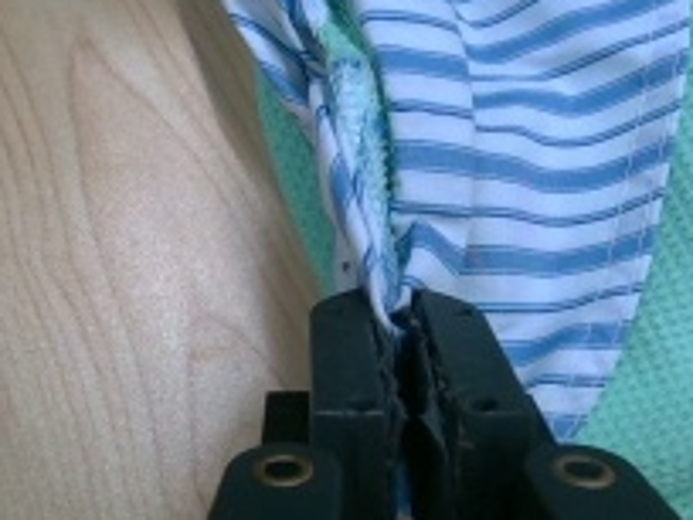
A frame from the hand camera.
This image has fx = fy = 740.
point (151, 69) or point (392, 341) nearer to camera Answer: Point (392, 341) is closer to the camera.
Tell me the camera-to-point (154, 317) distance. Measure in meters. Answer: Its depth is about 0.120m.
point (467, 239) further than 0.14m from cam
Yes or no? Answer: No
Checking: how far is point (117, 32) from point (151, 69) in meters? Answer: approx 0.010m
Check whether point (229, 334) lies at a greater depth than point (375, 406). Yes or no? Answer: Yes
